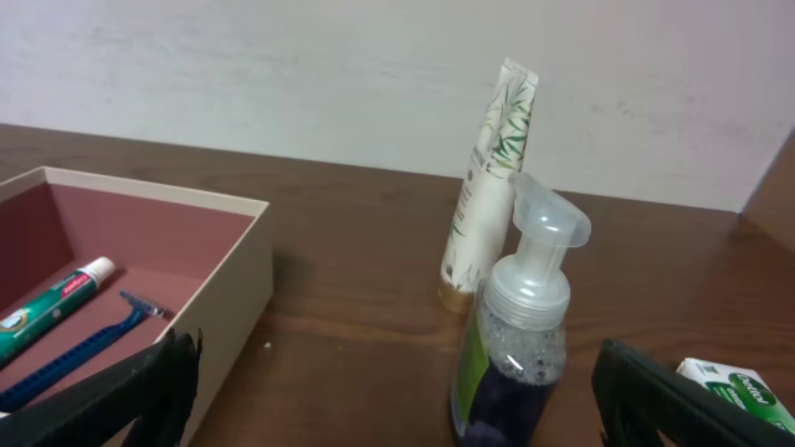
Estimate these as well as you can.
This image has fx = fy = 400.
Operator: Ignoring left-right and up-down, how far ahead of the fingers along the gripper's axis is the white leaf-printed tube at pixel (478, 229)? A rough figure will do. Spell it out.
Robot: Two hundred twelve millimetres.
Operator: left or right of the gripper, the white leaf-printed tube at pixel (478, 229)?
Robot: Right.
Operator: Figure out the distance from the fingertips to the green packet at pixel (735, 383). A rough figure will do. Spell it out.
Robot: Three hundred eighteen millimetres.
